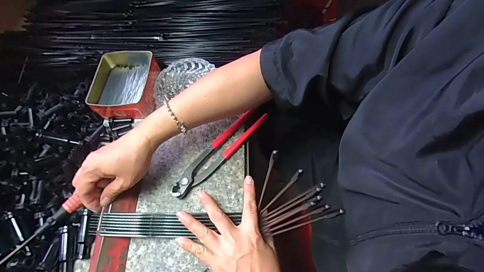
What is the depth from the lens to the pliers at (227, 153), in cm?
39.6
